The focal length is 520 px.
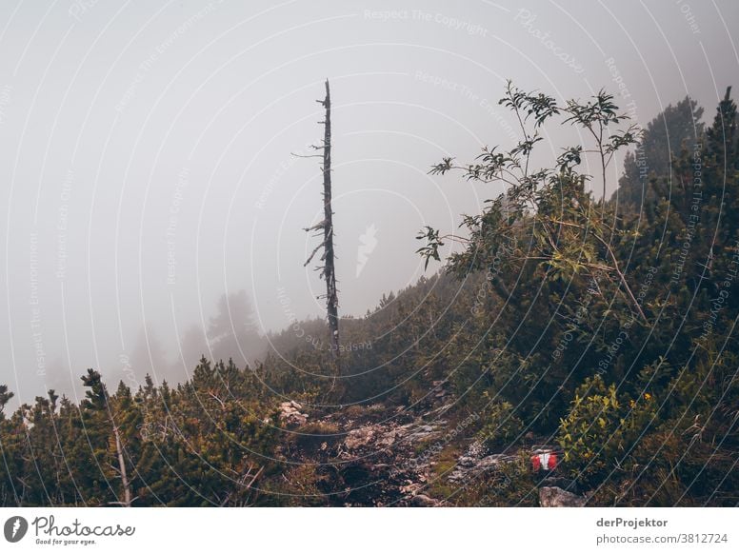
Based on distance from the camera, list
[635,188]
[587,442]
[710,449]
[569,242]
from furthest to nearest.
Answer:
[635,188]
[569,242]
[587,442]
[710,449]

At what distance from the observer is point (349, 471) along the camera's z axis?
13168 millimetres

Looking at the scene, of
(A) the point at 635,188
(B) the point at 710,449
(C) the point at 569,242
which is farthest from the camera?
(A) the point at 635,188

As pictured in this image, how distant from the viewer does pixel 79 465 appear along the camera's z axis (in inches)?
400

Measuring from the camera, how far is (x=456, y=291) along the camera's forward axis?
931 inches

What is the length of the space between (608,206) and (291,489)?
11.1m

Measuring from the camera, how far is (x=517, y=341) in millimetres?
13388

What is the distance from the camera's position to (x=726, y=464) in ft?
27.5

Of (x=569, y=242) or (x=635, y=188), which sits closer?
(x=569, y=242)

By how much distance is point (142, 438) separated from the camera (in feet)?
35.1

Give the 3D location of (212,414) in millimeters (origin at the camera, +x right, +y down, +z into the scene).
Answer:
(-4007, 3520, 13181)

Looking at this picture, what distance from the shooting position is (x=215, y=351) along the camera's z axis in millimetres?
45368

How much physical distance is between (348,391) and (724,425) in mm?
12667

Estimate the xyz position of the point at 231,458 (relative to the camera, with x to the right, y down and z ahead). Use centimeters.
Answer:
(-291, 384, 1091)

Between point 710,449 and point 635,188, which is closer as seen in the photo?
point 710,449

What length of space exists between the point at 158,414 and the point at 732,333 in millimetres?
12912

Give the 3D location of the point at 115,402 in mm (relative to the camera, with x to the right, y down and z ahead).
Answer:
(-5036, 2485, 10212)

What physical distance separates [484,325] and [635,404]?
569 centimetres

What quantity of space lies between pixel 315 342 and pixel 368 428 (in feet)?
45.5

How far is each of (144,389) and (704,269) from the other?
48.6 ft

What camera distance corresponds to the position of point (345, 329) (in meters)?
25.8

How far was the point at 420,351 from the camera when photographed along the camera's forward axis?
750 inches

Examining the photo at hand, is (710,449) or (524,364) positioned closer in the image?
(710,449)
